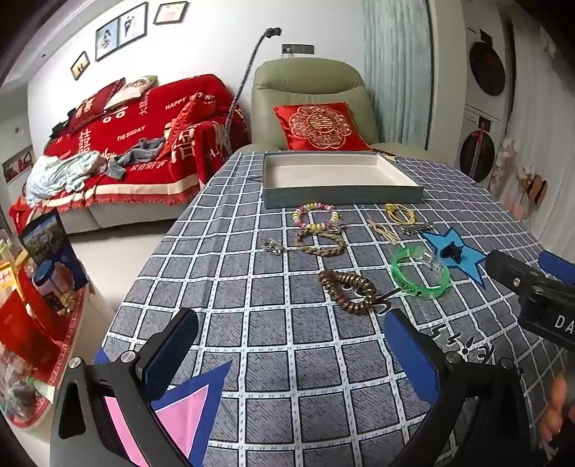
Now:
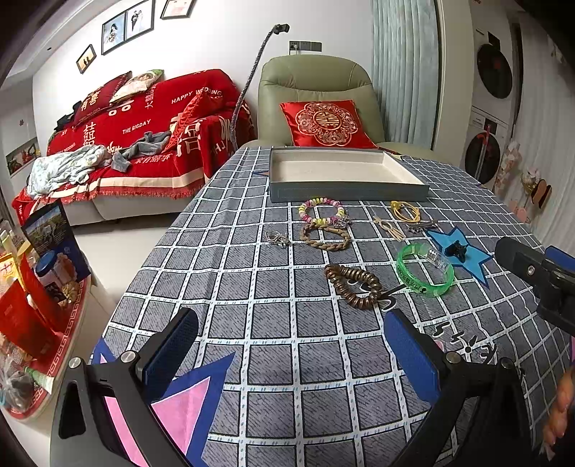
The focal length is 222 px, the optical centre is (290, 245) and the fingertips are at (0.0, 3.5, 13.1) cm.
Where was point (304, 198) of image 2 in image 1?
[298, 203]
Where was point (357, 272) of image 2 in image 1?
[351, 277]
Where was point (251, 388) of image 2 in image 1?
[249, 395]
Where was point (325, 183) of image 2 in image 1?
[318, 188]
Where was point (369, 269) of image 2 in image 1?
[364, 274]
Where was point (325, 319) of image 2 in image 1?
[320, 325]
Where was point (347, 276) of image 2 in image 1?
[342, 282]
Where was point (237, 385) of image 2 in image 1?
[235, 392]
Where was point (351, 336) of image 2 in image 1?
[346, 342]
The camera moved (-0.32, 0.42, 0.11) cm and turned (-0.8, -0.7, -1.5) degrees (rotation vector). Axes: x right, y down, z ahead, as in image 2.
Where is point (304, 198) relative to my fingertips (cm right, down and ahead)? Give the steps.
Match in image 1: (298, 203)
Lens distortion: small
With the camera's turn undone = (298, 203) rotated by (0.8, 0.7, 1.5) degrees = (302, 200)
Shift in x = 302 - 304 = -2 px, too small to triangulate
Depth ≈ 34.5 cm
Right of the camera ≈ 2.2 cm
Down from the camera ≈ -7.5 cm
Offset = (right, down, depth) - fingertips = (2.2, -7.5, 34.5) - (0.0, 3.5, 13.1) = (2.2, -11.0, 21.4) cm
Between the fingers? no
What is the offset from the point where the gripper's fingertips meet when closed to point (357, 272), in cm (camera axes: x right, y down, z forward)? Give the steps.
Match in image 1: (351, 277)
Lens distortion: small
With the camera's turn undone = (351, 277) rotated by (0.8, 0.7, 1.5) degrees = (353, 276)
Shift in x = 353 - 357 = -4 px, too small to triangulate
Depth ≈ 21.3 cm
Right of the camera ≈ 6.7 cm
Down from the camera ≈ 2.7 cm
Offset = (right, down, depth) - fingertips = (6.7, 2.7, 21.3) - (0.0, 3.5, 13.1) = (6.7, -0.8, 8.2) cm
Between the fingers? no
